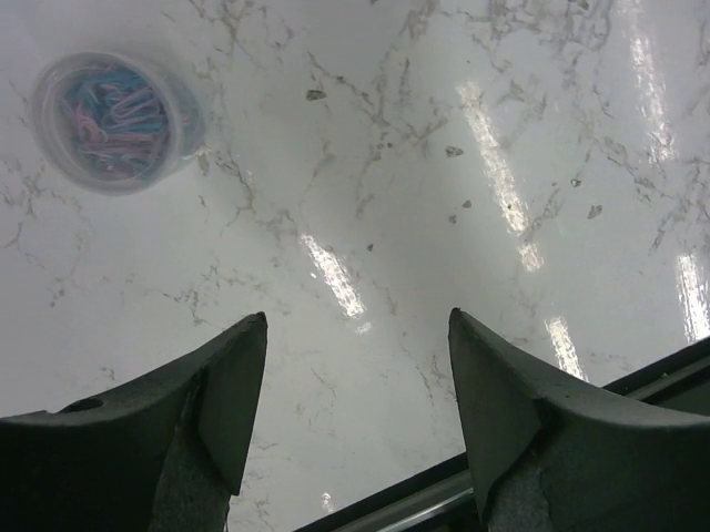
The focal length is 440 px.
I need the actual distance from the point at (47, 266) to the point at (241, 421), not the on-screen one. No need to be exact.
=> 21 cm.
Please report how much more distance separates the camera from the point at (572, 205) than from the point at (241, 421). No need to be exact.
=> 16 cm.
For this image, determine the depth of the point at (545, 180). No need to be exact.
=> 27 cm.
